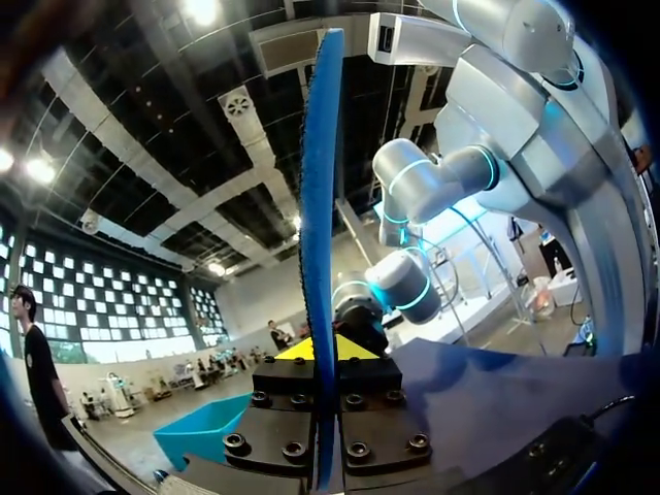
Estimate how far from the lens point (408, 201) is. Give it in meters. 0.40 metres.
Need depth of point (467, 263) from the camera. Give it in meters. 3.06 metres.
what is distance of point (229, 88) to the camera
Give it in meters. 3.52 metres.
distance camera point (164, 302)
Give it in meters. 6.47 metres.
Who's closer to the camera, point (504, 224) or point (185, 328)? Point (504, 224).
how far away is point (270, 87) from the camera in this shot
Give it in meters. 3.92 metres.
